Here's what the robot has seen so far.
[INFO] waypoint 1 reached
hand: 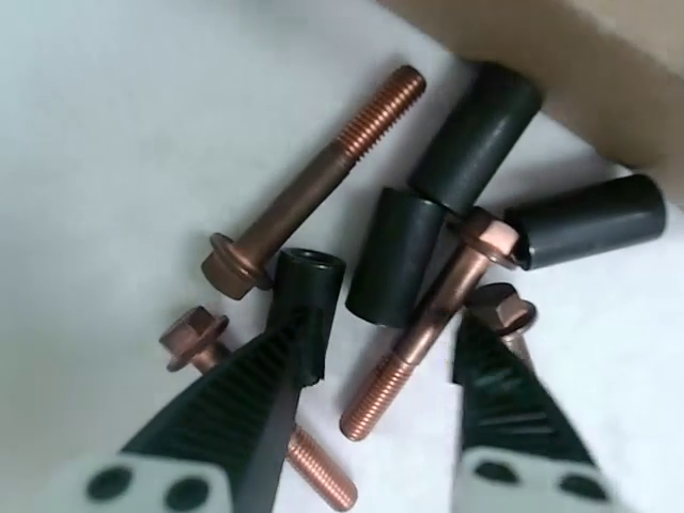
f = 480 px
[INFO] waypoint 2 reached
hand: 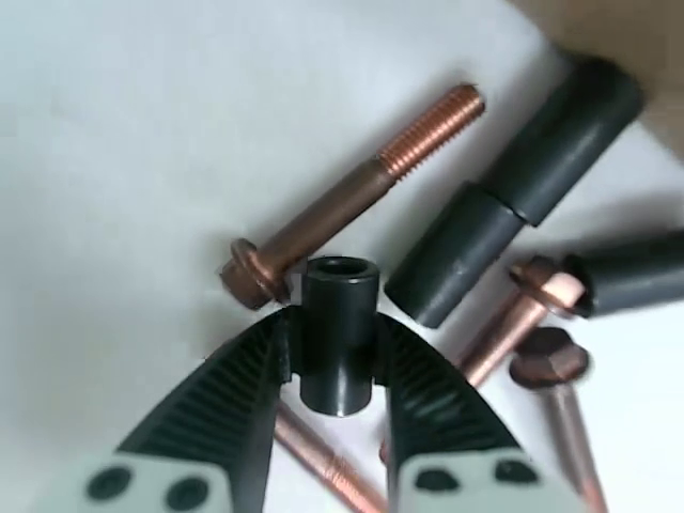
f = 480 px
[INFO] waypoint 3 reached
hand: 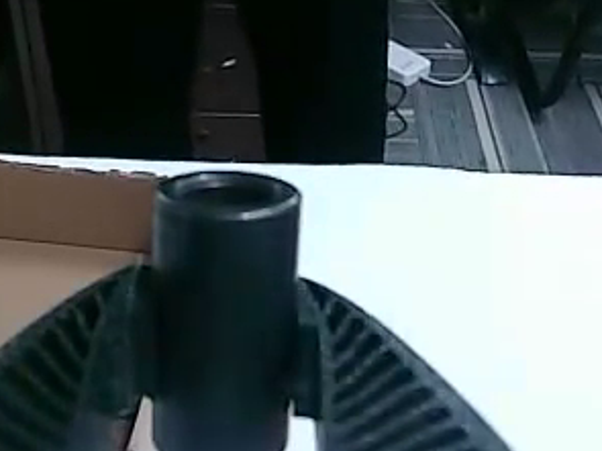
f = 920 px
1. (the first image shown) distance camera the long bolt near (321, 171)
4.9 inches
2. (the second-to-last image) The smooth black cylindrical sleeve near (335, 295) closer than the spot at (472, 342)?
yes
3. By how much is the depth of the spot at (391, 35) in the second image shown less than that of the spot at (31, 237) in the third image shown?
13.5 inches
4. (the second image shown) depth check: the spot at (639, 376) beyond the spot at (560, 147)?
yes
